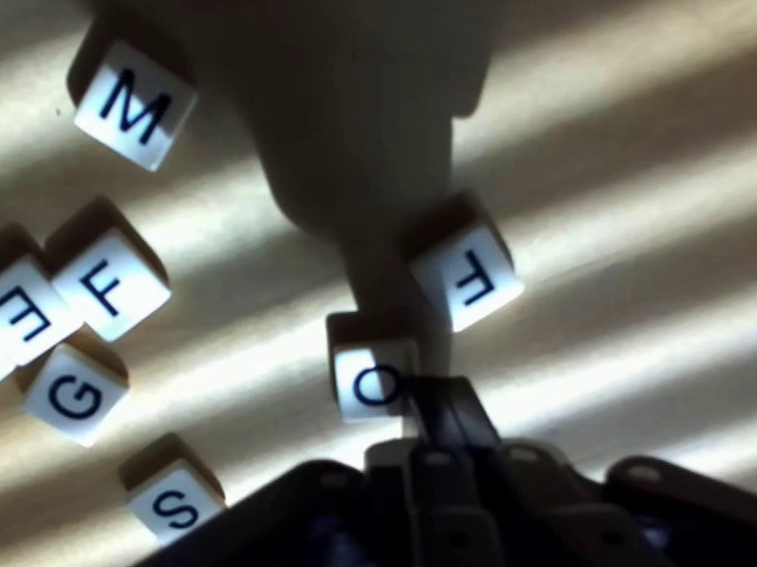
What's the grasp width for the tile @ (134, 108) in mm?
19 millimetres
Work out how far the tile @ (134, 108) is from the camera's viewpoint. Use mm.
144 millimetres
